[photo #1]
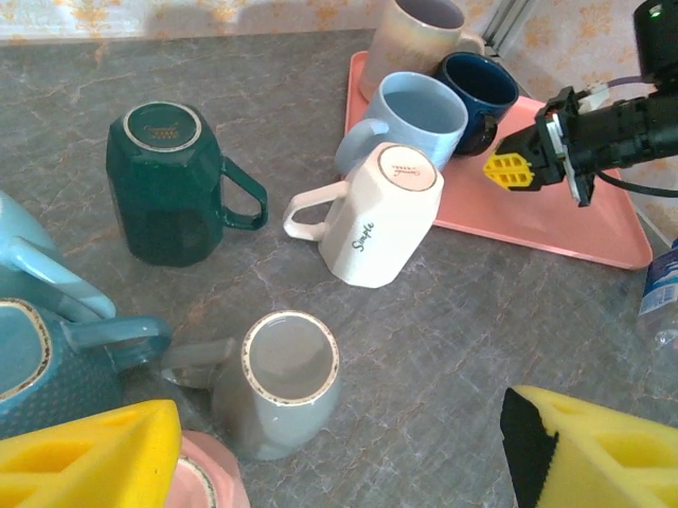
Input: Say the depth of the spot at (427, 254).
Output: 16.3 inches
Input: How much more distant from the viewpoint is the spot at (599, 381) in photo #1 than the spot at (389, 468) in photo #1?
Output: 3.4 inches
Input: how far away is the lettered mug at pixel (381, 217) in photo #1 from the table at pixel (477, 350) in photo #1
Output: 6.3 inches
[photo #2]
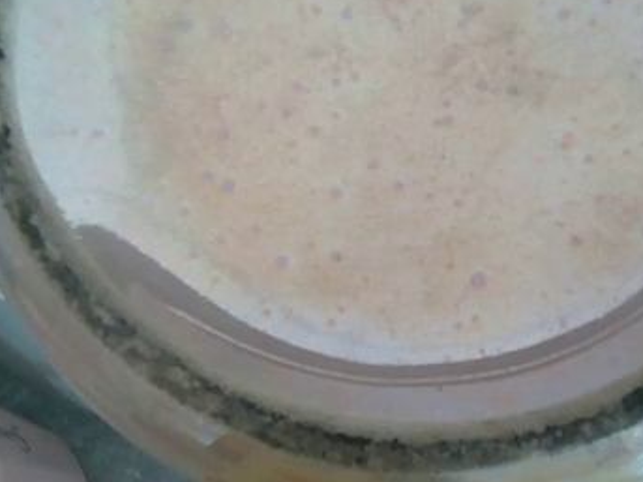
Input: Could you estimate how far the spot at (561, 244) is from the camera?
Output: 2.1 inches
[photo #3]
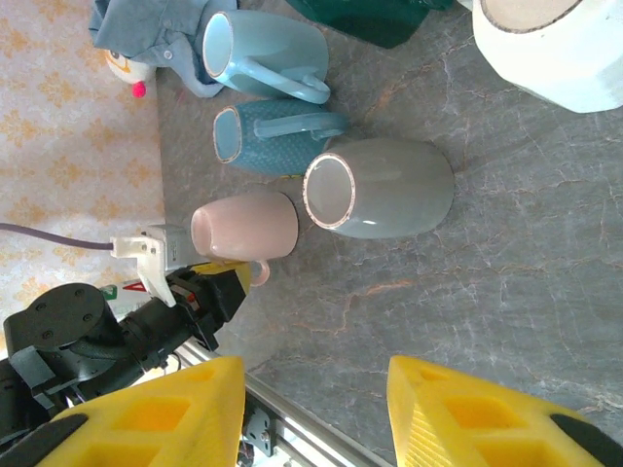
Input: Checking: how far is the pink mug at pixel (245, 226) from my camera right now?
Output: 16.2 inches
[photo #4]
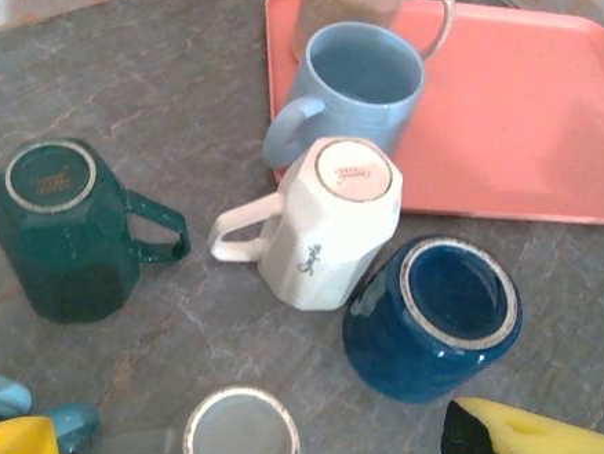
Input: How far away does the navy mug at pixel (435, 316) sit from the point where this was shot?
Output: 12.4 inches
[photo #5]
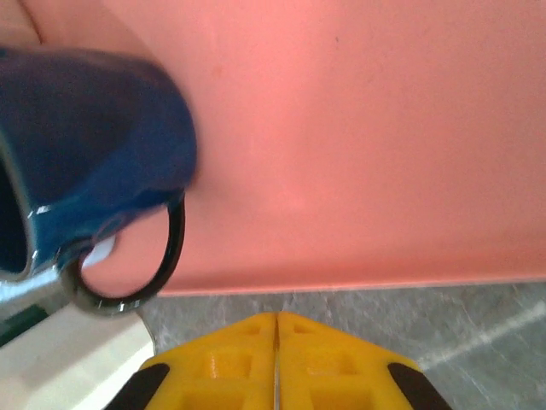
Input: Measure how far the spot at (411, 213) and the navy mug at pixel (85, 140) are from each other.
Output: 4.8 inches
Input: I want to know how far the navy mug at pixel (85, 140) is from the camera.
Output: 4.6 inches
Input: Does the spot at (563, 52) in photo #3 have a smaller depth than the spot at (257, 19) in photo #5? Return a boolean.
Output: false
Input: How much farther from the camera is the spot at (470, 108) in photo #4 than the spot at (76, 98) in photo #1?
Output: 5.1 inches
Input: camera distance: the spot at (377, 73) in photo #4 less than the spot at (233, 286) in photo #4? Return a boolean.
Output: false
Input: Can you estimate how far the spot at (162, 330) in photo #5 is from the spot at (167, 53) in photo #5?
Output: 7.9 inches
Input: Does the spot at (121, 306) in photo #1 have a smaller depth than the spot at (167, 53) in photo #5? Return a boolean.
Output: false
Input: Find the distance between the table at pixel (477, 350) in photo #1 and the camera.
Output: 14.6 inches
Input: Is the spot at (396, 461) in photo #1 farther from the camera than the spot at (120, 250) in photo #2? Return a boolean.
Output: true
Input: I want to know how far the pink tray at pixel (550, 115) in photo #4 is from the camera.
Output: 21.7 inches
